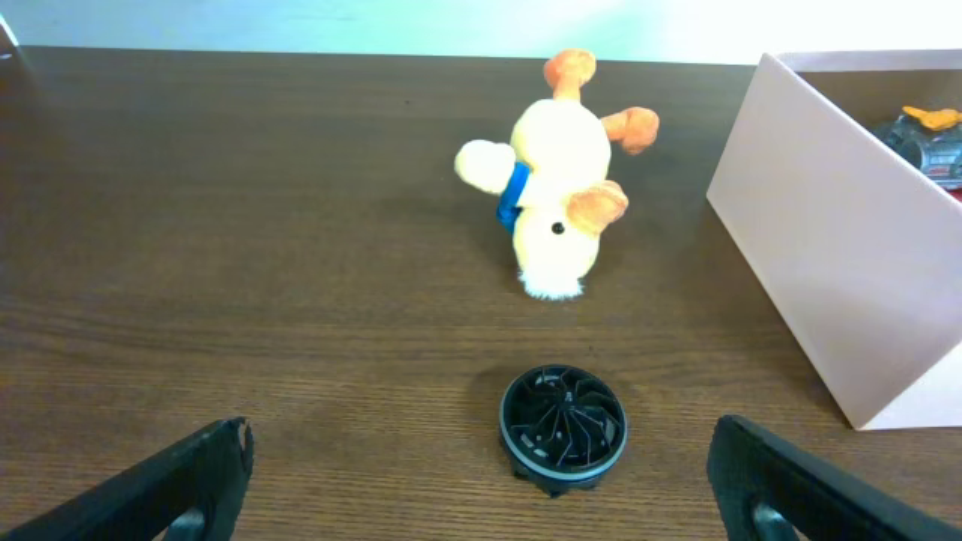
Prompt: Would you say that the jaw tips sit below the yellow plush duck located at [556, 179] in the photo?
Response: yes

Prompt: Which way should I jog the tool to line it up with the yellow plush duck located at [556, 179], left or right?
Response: right

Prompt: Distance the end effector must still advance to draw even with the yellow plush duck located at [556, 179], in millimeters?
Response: 194

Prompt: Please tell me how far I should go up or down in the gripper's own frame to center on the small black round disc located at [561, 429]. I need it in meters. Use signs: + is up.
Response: -0.071

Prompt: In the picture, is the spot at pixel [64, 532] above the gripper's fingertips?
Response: no

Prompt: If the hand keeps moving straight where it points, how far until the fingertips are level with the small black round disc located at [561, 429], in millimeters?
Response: 77

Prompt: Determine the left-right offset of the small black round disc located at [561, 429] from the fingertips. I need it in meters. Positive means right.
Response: 0.032

